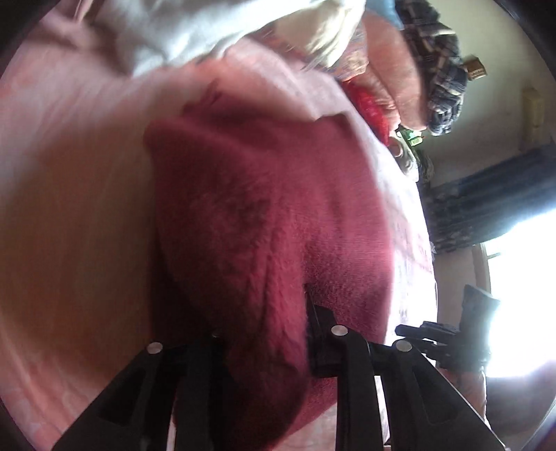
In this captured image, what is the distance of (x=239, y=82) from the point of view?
8.81 inches

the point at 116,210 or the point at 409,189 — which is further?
the point at 409,189

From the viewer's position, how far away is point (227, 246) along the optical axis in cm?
10.3

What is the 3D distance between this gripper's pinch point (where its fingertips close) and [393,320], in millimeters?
318

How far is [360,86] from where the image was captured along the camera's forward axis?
1.890 feet

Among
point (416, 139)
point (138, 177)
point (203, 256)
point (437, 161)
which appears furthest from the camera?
point (437, 161)

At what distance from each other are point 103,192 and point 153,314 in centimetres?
8.8

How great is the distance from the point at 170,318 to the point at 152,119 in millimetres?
161

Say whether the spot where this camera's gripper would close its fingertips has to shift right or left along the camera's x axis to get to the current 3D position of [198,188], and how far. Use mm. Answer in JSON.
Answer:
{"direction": "left", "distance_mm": 45}

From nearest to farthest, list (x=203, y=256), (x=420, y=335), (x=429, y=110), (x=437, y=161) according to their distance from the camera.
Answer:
1. (x=203, y=256)
2. (x=420, y=335)
3. (x=429, y=110)
4. (x=437, y=161)

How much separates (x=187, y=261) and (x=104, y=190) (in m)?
0.08

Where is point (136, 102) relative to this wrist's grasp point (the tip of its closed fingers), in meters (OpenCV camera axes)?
(-0.127, -0.155, 0.001)

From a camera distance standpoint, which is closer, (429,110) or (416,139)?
(429,110)

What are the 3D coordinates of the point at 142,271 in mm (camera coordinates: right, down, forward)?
(-85, 23, 114)

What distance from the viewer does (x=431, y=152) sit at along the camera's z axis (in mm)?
1963

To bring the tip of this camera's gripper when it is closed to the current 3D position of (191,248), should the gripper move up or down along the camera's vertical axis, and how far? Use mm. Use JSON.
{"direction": "up", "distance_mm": 28}

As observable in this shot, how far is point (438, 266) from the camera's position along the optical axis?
6.362ft

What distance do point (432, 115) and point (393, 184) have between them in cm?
42.8

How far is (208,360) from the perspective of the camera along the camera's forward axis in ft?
0.20

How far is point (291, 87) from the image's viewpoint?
30.5 centimetres

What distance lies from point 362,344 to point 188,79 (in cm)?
27.4

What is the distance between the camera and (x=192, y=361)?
0.06 meters

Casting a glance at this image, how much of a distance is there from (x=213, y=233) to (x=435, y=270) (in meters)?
2.66

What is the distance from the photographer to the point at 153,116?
143 millimetres

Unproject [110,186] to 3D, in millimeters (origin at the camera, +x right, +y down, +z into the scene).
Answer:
(-114, -34, 110)

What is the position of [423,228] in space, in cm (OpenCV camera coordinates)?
(62.8, -3.1, 75.9)

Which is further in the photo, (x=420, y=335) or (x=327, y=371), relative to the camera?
(x=420, y=335)
